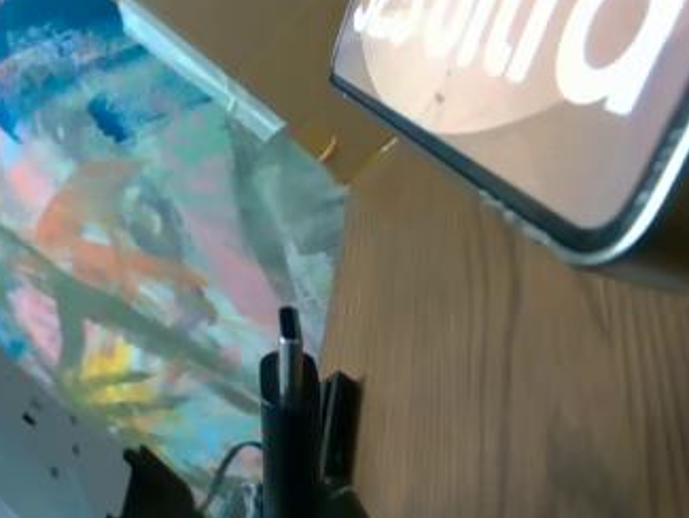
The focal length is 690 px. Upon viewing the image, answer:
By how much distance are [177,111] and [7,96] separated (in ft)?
0.762

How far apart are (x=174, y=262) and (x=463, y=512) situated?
71.9 cm

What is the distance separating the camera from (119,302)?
108.3 cm

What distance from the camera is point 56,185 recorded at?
94.5cm

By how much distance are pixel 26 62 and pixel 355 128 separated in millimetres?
418

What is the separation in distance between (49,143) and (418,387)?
2.168 ft

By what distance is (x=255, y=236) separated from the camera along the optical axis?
3.153 feet

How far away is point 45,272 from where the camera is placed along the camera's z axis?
1059 mm

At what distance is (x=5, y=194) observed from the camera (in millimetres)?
964

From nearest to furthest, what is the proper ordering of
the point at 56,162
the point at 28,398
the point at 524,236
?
the point at 28,398, the point at 524,236, the point at 56,162

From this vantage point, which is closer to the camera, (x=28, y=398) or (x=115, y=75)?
(x=28, y=398)

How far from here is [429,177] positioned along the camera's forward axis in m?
0.676

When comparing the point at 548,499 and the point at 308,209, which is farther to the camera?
the point at 308,209

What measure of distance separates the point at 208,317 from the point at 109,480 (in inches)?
29.28

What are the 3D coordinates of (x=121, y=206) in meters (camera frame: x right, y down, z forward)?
(-0.319, -0.074, 0.957)

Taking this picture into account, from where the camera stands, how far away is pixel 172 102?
84.1 cm

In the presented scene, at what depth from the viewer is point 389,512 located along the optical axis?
0.429m

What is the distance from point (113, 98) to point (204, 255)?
0.261m

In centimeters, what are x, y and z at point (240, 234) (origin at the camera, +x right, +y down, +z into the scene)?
(-14.8, -3.4, 96.2)

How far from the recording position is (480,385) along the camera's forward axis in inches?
17.29

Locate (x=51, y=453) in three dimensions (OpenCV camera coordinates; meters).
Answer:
(-0.144, 0.095, 0.321)

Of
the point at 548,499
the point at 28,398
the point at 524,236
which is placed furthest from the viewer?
the point at 524,236

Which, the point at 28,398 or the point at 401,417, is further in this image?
the point at 401,417
